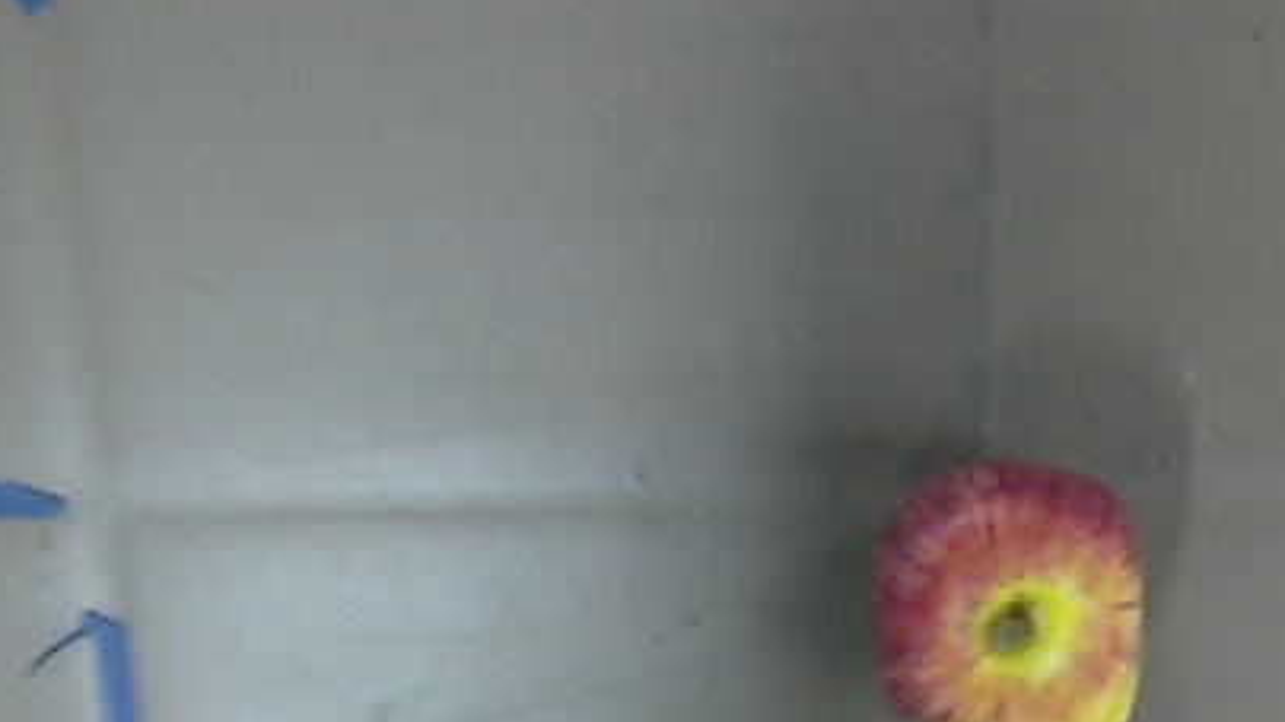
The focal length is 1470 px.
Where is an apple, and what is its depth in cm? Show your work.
Position in the image: (1006, 561)
Edge pixels: (876, 617), (1140, 617)
Apparent size = 1140 − 876 = 264 px
True size ≈ 5.4 cm
Depth = focal length × true size ÷ apparent size = 1470 × 5.4 ÷ 264 = 30.1 cm
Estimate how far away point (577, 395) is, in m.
0.37
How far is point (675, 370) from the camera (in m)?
0.36
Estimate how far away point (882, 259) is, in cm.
35.6
